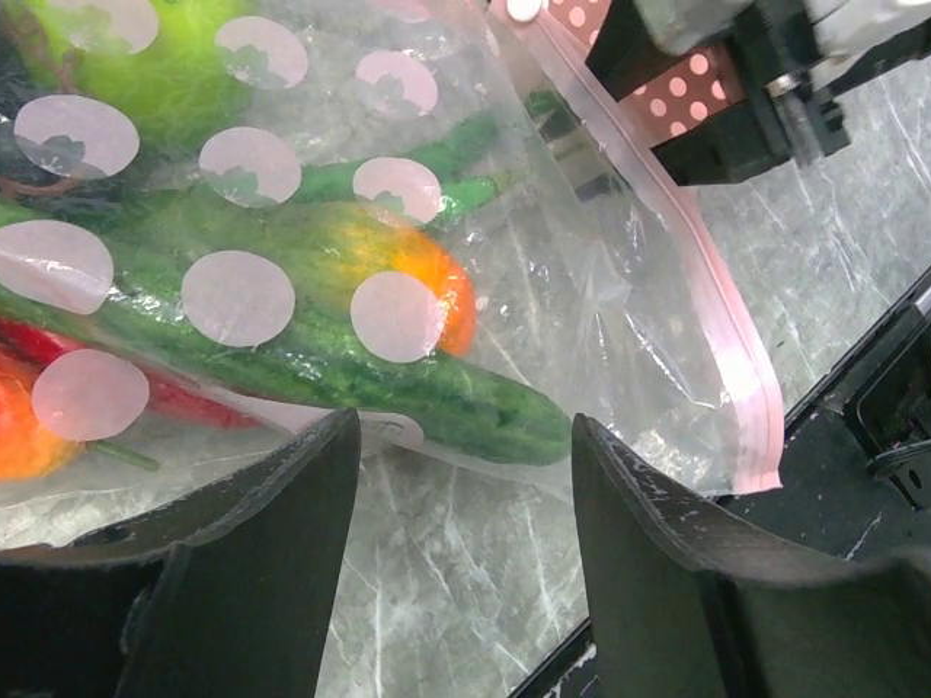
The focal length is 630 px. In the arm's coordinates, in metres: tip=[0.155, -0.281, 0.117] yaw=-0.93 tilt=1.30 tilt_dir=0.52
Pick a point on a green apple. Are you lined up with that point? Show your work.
Green apple: at (109, 50)
Going straight down, the gripper lands at: (364, 493)
Offset right in the picture ≈ -0.102 m
Offset up in the picture ≈ 0.110 m
Picture right, in the arm's axes = (cos(yaw), sin(yaw)) = (cos(-0.93), sin(-0.93)) = (0.598, -0.802)
Picture up, in the arm's axes = (-sin(yaw), cos(yaw)) = (0.802, 0.598)
Move = offset right × picture right + offset up × picture up = -0.102 × (0.598, -0.802) + 0.110 × (0.802, 0.598) = (0.027, 0.148) m
Goal = tip + move = (0.155, -0.281) + (0.027, 0.148) = (0.182, -0.133) m
Distance to move = √(0.027² + 0.148²) = 0.150 m
Lined up (within 0.02 m)? 0.150 ≥ 0.02, so no
